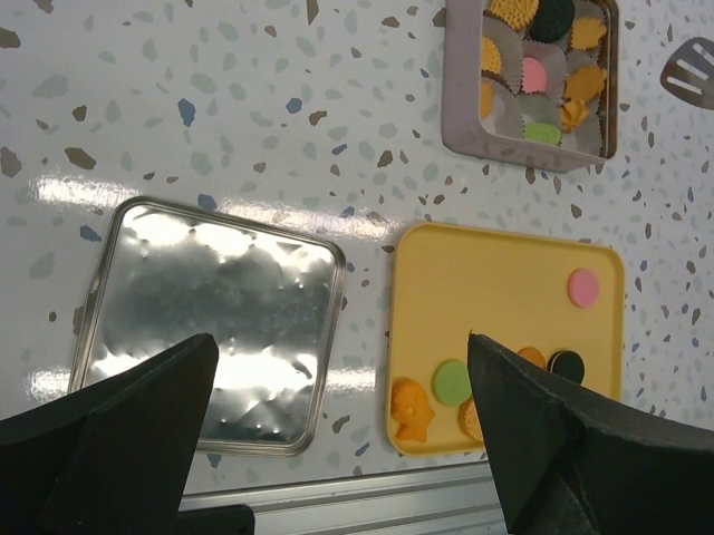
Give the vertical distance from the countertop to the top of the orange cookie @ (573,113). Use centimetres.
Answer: 4.1
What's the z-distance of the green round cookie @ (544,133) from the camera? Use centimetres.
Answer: 44.3
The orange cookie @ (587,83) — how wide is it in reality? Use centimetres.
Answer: 3.8
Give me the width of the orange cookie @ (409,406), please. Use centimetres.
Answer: 4.1
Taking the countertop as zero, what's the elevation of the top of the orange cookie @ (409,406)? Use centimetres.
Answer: 2.0
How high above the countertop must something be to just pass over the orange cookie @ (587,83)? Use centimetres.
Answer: 4.3
